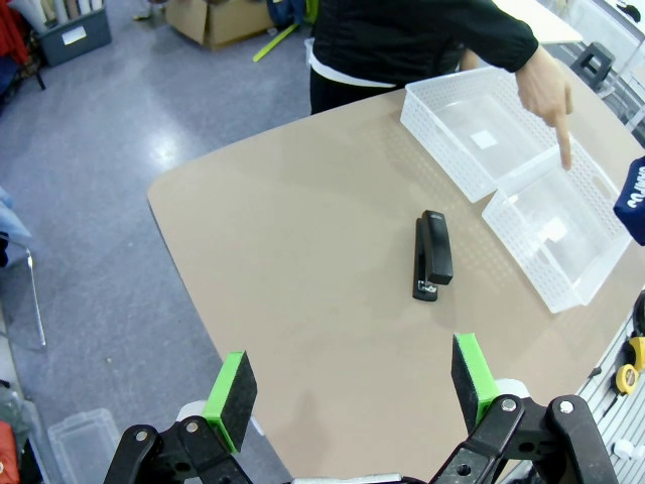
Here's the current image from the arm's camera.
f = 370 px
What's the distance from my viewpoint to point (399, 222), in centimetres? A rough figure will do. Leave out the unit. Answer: 51
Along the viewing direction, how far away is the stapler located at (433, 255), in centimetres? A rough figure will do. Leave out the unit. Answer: 43
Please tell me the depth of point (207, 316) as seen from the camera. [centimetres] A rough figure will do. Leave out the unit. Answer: 41
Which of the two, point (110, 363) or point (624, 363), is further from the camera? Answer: point (110, 363)
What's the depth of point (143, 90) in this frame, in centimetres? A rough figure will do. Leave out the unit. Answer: 179
